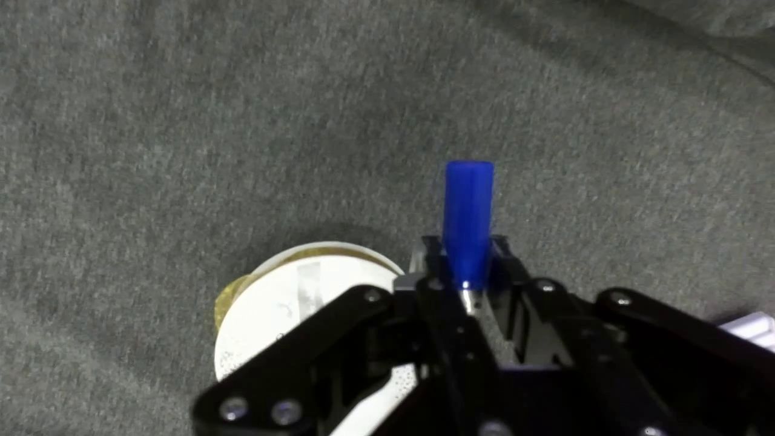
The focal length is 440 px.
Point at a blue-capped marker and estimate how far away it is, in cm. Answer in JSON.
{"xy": [469, 173], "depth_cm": 15.3}
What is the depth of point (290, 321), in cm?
19.6
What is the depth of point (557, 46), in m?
0.20
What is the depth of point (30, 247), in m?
0.19
